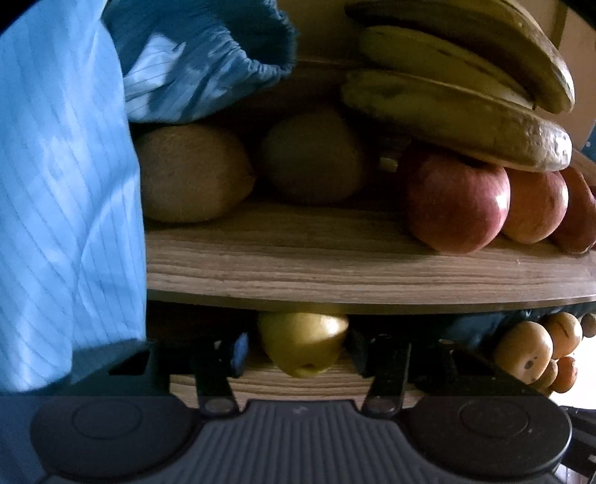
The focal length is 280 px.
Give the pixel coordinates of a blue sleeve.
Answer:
(67, 186)

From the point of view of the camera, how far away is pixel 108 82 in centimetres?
6.0

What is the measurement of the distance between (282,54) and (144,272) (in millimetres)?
112

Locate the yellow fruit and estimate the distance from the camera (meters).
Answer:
(304, 343), 0.116 meters

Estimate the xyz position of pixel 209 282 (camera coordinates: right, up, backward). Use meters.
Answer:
(-0.040, -0.011, -0.117)

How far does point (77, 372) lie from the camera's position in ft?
0.275

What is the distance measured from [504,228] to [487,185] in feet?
0.225

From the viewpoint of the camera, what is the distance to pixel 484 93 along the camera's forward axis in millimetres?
83

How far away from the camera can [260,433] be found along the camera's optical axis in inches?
1.90

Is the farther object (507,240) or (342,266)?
(507,240)

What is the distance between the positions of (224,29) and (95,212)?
3.47 inches

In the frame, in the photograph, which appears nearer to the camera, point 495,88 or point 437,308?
point 495,88

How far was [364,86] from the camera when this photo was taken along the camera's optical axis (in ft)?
0.336

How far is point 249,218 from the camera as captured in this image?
13.8 cm

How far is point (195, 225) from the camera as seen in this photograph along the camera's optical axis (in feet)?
0.436

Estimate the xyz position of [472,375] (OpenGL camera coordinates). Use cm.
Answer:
(4.9, -3.4, -6.2)

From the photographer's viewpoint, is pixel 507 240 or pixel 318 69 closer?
pixel 318 69

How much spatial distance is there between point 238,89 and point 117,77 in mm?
52

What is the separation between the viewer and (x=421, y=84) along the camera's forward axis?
0.288 ft
